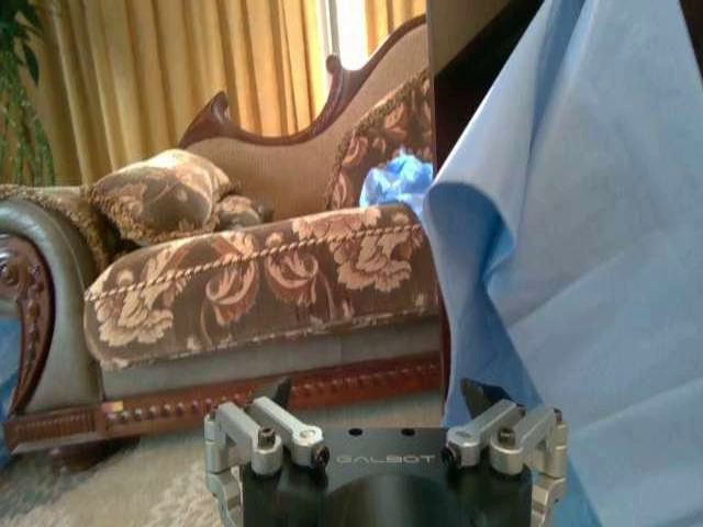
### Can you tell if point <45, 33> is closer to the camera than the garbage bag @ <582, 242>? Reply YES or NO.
NO

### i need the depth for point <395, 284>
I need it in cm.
89.3 centimeters

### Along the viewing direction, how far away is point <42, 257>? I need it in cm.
91.5 centimeters

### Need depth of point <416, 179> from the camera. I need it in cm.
128.4 centimeters

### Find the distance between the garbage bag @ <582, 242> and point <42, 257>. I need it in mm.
1181 millimeters

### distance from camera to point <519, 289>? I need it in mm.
199 millimeters

